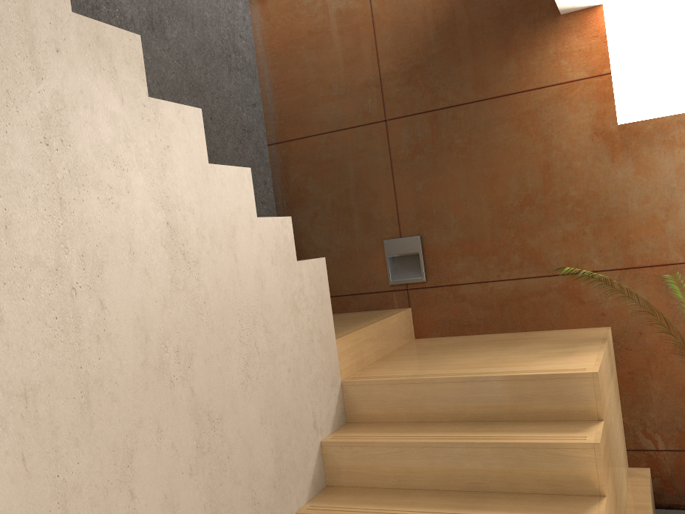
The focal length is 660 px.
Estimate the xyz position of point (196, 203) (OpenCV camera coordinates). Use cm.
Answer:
(-46, -17, 206)

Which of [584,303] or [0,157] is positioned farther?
[584,303]

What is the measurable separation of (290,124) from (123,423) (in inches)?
103

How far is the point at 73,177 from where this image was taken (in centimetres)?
163

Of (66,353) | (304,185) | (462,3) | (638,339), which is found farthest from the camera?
(304,185)

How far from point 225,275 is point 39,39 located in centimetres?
89

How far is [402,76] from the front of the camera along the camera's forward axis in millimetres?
3666

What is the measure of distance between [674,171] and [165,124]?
2.42 meters

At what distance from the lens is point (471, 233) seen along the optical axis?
356 cm

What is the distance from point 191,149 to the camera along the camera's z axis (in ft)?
6.80

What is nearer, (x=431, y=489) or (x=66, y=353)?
(x=66, y=353)

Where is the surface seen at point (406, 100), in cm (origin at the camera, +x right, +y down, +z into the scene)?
(36, -88, 367)

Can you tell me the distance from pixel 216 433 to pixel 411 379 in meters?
0.95

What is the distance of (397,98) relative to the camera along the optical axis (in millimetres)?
3687

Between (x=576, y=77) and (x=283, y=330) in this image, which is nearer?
(x=283, y=330)

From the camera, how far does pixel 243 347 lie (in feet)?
7.25

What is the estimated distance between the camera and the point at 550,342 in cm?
310

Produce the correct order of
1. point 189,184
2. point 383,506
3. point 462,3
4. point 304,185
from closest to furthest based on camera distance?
point 189,184 < point 383,506 < point 462,3 < point 304,185

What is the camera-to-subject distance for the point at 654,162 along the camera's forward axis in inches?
124

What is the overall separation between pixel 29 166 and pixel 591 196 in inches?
105

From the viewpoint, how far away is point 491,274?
3.53 meters

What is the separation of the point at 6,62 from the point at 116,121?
0.34m

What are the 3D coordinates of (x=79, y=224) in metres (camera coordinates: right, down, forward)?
(-0.65, -0.08, 1.64)
